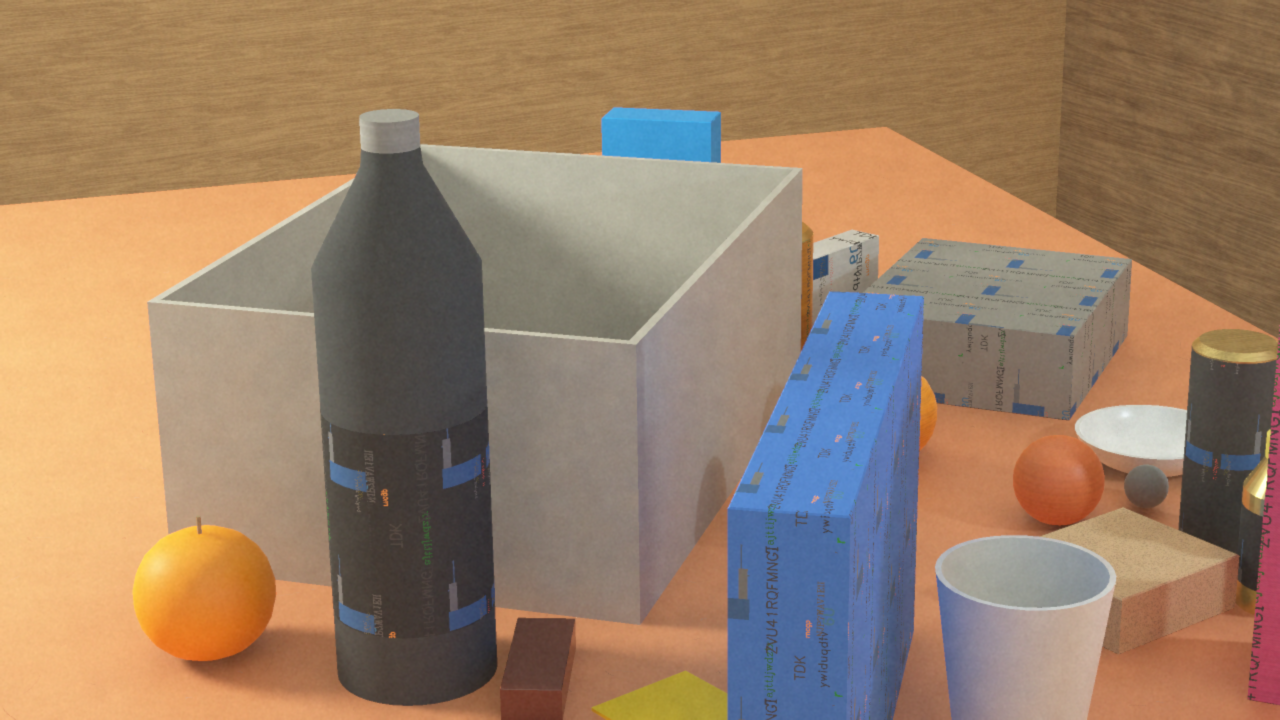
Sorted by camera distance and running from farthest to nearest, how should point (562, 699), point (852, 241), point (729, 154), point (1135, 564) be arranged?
1. point (729, 154)
2. point (852, 241)
3. point (1135, 564)
4. point (562, 699)

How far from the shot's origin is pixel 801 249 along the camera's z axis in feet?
5.219

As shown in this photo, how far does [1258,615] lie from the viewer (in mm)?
1155

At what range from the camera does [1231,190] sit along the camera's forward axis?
14.430 ft

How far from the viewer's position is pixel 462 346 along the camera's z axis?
1.131 meters

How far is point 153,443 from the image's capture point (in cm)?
154.8

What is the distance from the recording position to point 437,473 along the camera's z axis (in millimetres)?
1140

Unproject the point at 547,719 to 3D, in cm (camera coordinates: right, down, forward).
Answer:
(-4.9, 18.9, 116.1)

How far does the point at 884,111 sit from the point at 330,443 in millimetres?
3610

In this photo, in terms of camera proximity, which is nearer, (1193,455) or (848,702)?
(848,702)

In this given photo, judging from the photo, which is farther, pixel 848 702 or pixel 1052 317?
pixel 1052 317

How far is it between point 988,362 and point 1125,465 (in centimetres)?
16.2

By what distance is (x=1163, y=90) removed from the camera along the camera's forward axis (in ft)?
14.884

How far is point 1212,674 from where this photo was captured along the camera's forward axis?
120.1cm

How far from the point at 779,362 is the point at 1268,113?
2.972m

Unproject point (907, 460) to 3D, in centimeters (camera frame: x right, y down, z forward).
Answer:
(13.9, 5.2, 115.0)

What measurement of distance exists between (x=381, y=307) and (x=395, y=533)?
12.3 centimetres

